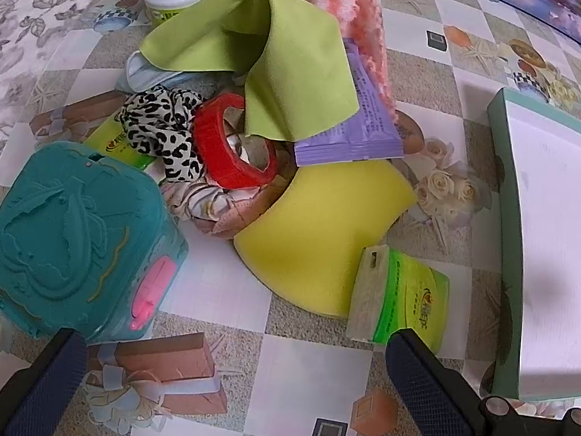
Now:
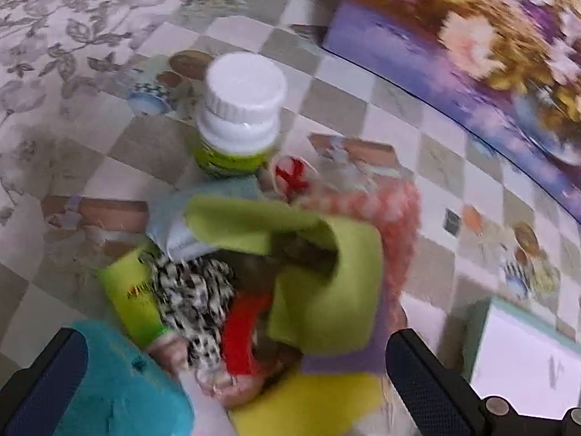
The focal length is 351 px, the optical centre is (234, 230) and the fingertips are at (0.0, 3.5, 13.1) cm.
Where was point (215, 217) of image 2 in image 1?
[163, 35]
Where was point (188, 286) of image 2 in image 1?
[150, 100]
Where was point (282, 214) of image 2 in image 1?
out of view
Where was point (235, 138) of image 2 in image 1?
out of view
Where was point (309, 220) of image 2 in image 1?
out of view
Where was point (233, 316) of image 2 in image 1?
[200, 116]
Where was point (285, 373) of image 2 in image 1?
[288, 186]
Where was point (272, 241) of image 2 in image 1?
[228, 48]
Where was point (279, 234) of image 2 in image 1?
[231, 35]
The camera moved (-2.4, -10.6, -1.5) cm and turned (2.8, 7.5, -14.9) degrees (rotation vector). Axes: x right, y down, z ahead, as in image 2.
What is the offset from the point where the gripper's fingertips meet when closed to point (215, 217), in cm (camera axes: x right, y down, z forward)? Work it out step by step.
In image 1: (163, 35)
Lens distortion: too large to triangulate
Depth ≈ 19.2 cm
Right of the camera = (x − centre x) × depth ÷ focal length = (215 − 234) × 19.2 ÷ 351 = -1.0 cm
Down from the camera = (y − centre y) × depth ÷ focal length = (217 − 230) × 19.2 ÷ 351 = -0.7 cm
Offset = (right, down, depth) − fingertips = (-1.0, -0.7, 19.2) − (0.0, 3.5, 13.1) = (-1.0, -4.2, 6.1) cm
Between the fingers? no
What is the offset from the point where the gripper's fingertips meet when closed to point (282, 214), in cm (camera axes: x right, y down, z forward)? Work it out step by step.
In image 1: out of view, so can't triangulate
Depth ≈ 17.3 cm
Right of the camera = (x − centre x) × depth ÷ focal length = (282 − 234) × 17.3 ÷ 351 = 2.4 cm
Down from the camera = (y − centre y) × depth ÷ focal length = (214 − 230) × 17.3 ÷ 351 = -0.8 cm
Offset = (right, down, depth) − fingertips = (2.4, -0.8, 17.3) − (0.0, 3.5, 13.1) = (2.4, -4.3, 4.2) cm
Between the fingers? no
